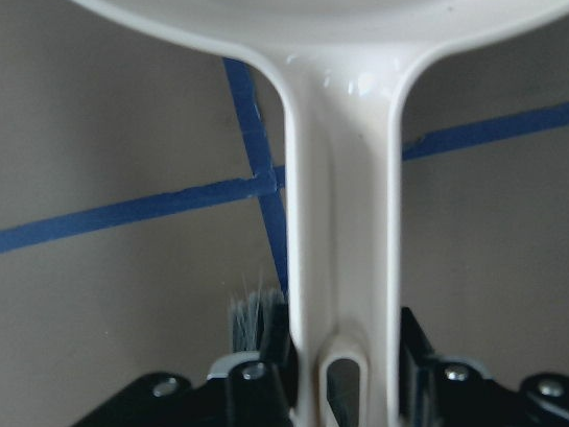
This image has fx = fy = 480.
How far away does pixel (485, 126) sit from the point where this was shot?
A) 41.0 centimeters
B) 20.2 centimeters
B) 20.2 centimeters
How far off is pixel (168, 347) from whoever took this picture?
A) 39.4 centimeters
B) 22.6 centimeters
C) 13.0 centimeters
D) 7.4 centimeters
B) 22.6 centimeters
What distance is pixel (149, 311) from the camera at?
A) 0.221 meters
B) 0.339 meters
A) 0.221 meters
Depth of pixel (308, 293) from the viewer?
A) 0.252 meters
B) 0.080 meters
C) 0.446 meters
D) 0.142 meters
D) 0.142 meters
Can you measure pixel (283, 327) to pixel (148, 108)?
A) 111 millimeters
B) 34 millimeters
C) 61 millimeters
A) 111 millimeters
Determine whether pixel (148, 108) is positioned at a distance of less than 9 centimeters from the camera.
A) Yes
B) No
B) No
